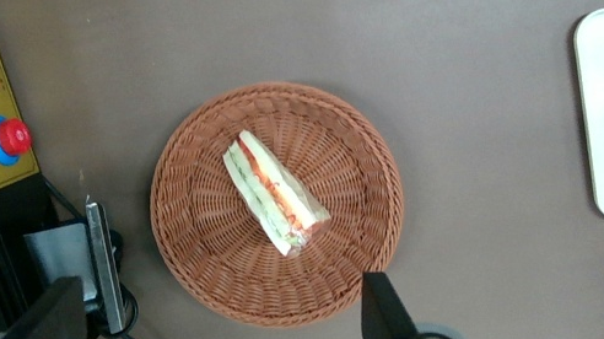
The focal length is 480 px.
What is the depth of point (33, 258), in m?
0.540
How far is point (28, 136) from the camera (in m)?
0.552
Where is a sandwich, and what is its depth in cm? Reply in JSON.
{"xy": [271, 190], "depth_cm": 50.5}
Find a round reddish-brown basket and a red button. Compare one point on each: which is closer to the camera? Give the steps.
Round reddish-brown basket: at (195, 240), depth: about 59.8 cm
Red button: at (15, 138), depth: about 52.8 cm
Compare the depths: 52.8 < 59.8
Closer: red button
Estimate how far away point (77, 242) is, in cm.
55.1
